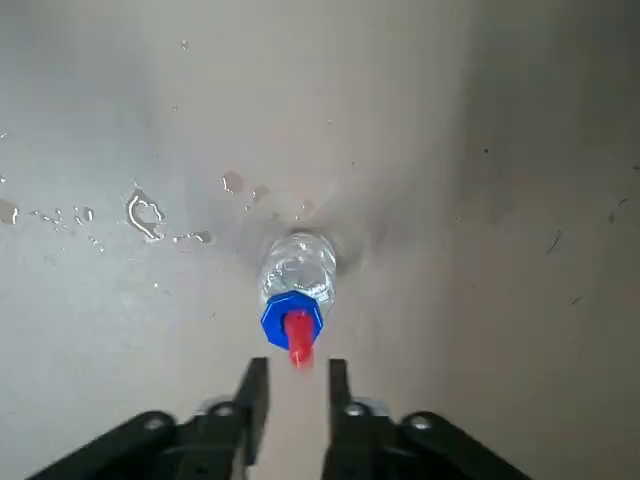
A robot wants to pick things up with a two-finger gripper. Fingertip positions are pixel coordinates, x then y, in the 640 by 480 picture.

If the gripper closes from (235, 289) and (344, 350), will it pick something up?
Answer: Yes

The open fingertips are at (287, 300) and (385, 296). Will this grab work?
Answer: No

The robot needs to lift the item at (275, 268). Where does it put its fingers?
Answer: [[227, 303], [350, 332]]

